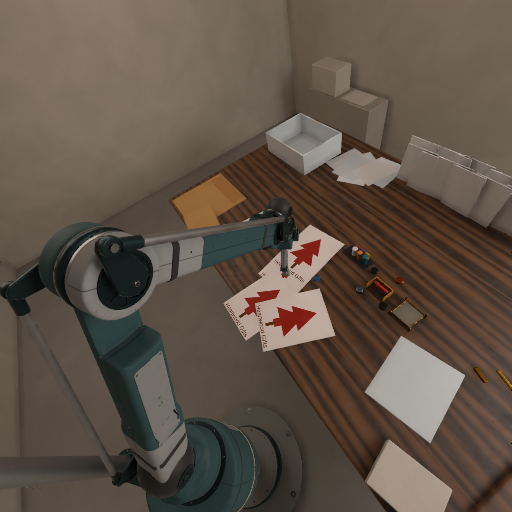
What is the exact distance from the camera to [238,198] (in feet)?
5.52

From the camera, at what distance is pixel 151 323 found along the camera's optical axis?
217.1cm

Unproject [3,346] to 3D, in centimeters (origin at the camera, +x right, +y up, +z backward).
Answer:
(-203.9, -73.1, -218.2)

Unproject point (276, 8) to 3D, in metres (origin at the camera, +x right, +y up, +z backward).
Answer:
(0.205, 2.475, -2.703)

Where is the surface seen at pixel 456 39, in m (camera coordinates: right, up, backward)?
(1.290, 1.393, -1.739)

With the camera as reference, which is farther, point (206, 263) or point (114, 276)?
point (206, 263)

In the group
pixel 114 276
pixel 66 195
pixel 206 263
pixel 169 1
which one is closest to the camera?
pixel 114 276

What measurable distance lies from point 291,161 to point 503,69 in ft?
4.50

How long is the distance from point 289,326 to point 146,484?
69.1 cm

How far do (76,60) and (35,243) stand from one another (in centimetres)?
182.0

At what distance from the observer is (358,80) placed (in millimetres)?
2520

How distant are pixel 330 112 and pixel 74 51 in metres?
2.25

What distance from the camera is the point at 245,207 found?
1633 millimetres

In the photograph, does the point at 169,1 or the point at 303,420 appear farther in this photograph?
the point at 169,1

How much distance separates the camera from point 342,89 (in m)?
2.54

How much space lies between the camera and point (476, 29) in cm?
163.2

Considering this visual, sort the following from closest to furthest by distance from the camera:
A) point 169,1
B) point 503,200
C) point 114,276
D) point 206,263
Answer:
point 114,276 → point 206,263 → point 503,200 → point 169,1

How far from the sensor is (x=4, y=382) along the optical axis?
78.80 inches

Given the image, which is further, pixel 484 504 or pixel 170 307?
pixel 170 307

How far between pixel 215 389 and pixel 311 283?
1060 mm

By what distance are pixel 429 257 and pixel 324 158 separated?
2.823 ft

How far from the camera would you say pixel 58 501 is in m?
1.59

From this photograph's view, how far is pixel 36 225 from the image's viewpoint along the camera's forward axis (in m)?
2.75
